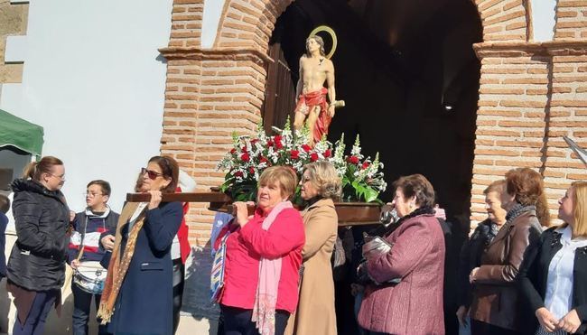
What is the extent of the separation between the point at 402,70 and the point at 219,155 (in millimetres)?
6917

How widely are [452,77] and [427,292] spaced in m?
9.70

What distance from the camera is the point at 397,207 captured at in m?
4.58

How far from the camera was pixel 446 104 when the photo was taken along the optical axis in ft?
44.6

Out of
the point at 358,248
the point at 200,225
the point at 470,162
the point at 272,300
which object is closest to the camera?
the point at 272,300

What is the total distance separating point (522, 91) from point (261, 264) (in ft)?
10.9

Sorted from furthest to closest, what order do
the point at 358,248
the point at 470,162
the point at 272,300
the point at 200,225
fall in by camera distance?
1. the point at 470,162
2. the point at 200,225
3. the point at 358,248
4. the point at 272,300

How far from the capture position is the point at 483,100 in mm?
6254

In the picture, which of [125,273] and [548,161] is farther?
[548,161]

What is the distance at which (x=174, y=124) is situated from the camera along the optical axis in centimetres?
711

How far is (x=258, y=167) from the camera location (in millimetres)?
5328

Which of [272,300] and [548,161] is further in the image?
[548,161]

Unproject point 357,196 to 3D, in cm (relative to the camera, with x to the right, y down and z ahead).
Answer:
(49, 22, 550)

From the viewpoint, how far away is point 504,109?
243 inches

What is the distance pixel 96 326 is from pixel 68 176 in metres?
1.63

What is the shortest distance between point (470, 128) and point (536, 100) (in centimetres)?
721

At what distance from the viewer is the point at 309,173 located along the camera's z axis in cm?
450

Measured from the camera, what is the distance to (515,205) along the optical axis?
14.5 feet

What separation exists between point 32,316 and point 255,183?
6.33 ft

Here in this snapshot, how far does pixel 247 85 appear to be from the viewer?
6941 millimetres

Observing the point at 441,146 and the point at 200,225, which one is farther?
the point at 441,146

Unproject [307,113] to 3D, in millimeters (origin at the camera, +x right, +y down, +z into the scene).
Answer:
(131, -506, 6621)

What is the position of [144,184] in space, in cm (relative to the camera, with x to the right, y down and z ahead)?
(-97, 11, 465)
